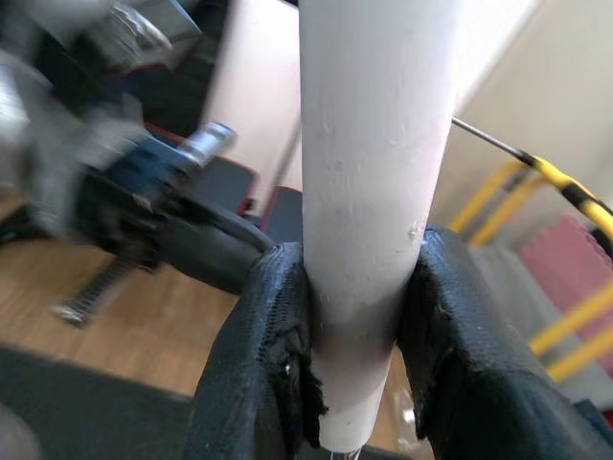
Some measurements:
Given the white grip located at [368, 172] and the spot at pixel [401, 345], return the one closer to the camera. Should be the white grip located at [368, 172].
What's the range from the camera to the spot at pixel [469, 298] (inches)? That's 2.6 in.
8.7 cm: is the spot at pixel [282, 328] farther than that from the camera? no
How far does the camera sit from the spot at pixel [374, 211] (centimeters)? 6.5 cm from the camera.
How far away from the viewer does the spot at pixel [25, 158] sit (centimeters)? The camera is 17.1 cm from the spot at pixel [25, 158].
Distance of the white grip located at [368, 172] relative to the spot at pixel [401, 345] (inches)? Close to 1.6 in.
